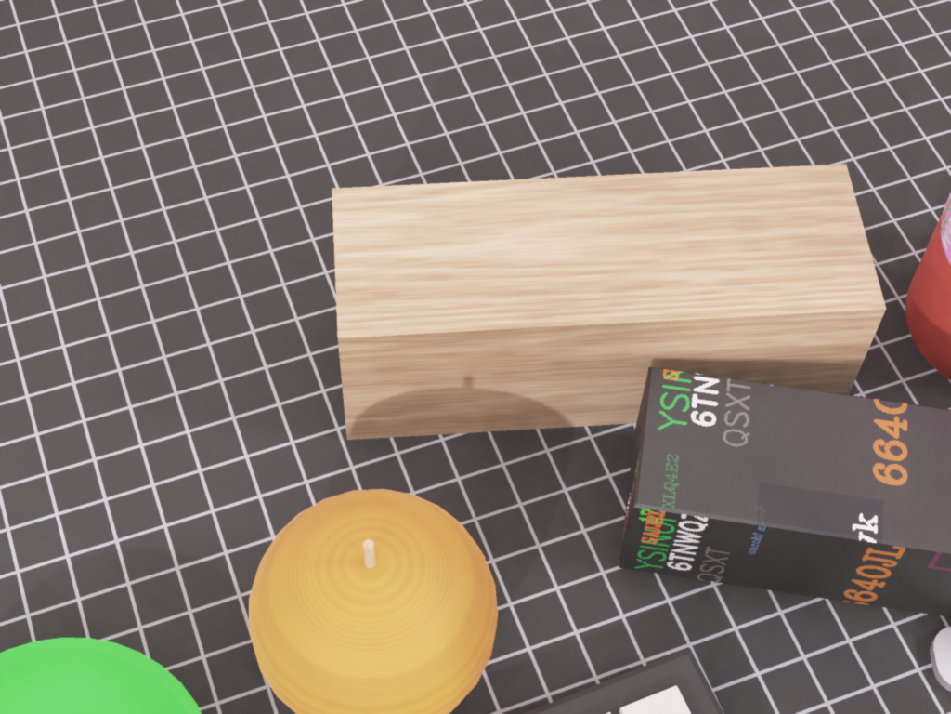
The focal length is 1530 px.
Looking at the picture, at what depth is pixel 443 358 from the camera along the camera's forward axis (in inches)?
16.51

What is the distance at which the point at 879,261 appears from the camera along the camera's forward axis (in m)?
0.493

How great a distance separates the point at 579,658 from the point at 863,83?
23.9 centimetres

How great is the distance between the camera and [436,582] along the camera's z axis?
1.208ft

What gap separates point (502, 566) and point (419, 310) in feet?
0.253

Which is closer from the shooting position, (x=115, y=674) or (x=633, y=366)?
(x=115, y=674)

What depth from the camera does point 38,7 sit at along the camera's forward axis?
0.545 m

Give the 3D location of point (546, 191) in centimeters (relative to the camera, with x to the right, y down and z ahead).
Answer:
(2.0, -4.7, 43.6)

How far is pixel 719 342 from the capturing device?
42.4cm

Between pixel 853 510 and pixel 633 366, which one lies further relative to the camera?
pixel 633 366

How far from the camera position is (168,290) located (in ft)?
1.574

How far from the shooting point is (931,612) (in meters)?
0.424

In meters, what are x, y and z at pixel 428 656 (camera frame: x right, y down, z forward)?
(-0.011, 0.071, 0.364)

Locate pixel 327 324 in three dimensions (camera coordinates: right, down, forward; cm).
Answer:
(-4.6, -1.0, 47.4)

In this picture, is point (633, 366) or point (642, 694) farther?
point (633, 366)

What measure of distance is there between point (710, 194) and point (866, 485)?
94mm

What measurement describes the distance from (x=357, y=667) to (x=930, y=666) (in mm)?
162

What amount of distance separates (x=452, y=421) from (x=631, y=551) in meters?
0.066

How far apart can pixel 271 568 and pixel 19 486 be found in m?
0.105

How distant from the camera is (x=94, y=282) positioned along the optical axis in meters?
0.481

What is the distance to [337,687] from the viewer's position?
0.363 m
